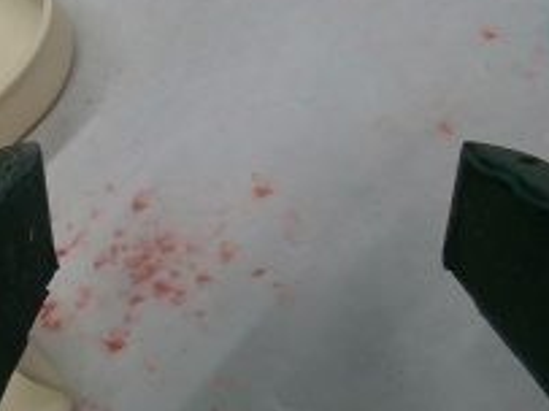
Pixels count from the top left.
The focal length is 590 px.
- Which is nearer in depth, the point at [434, 168] or the point at [14, 50]?
- The point at [434, 168].
- Looking at this photo, would you say the point at [534, 271] is nearer to the camera than the point at [390, 131]? Return a boolean.
- True
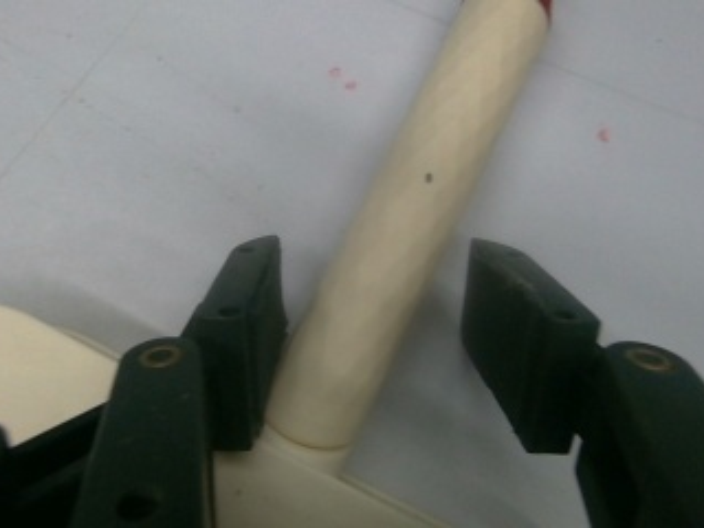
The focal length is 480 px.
- Which is nearer in depth, the brush handle seen at [421, 210] or the point at [652, 34]?
- The brush handle seen at [421, 210].
- Looking at this photo, would you say the point at [680, 126] is nearer to the camera than the point at [379, 493]? Return a boolean.
- False
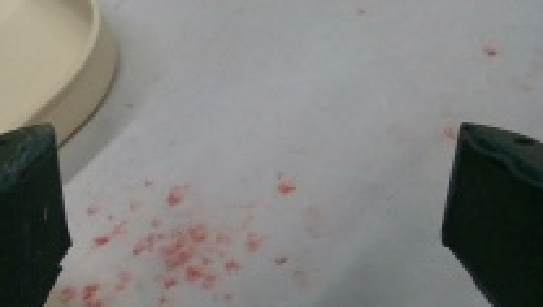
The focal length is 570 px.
- Which is nearer in depth, the point at [170, 300] or the point at [289, 123]?
- The point at [170, 300].
- Looking at this photo, would you say the point at [177, 199] is nearer to the camera than the point at [68, 55]? Return a boolean.
- True
